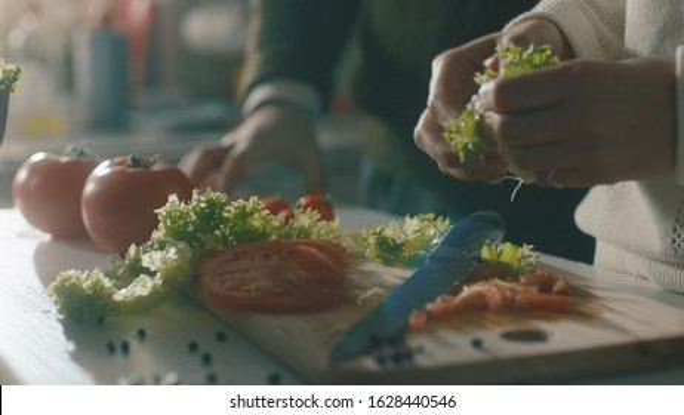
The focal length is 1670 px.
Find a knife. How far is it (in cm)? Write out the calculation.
Position in the image: (421, 285)
Endpoints: (332, 363), (498, 215)
Apparent size = √((498 - 332)² + (363 - 215)²) = 222 px
True size ≈ 13.6 cm
Depth = focal length · true size / apparent size = 1670 · 13.6 / 222 = 102.3 cm
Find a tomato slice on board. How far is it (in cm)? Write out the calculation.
Position in the image: (270, 277)
Endpoints: (199, 273), (342, 280)
Apparent size = √((342 - 199)² + (280 - 273)²) = 143 px
True size ≈ 8.7 cm
Depth = focal length · true size / apparent size = 1670 · 8.7 / 143 = 101.6 cm
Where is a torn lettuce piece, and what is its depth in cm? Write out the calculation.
Position in the image: (123, 283)
Endpoints: (55, 304), (193, 261)
Apparent size = √((193 - 55)² + (304 - 261)²) = 145 px
True size ≈ 8.8 cm
Depth = focal length · true size / apparent size = 1670 · 8.8 / 145 = 101.4 cm
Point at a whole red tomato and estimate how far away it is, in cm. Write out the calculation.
Position in the image: (129, 199)
Endpoints: (88, 231), (175, 166)
Apparent size = √((175 - 88)² + (231 - 166)²) = 109 px
True size ≈ 8.0 cm
Depth = focal length · true size / apparent size = 1670 · 8.0 / 109 = 122.6 cm
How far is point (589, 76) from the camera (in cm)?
97.1
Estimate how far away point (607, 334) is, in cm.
94.6
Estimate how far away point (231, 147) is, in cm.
152.2
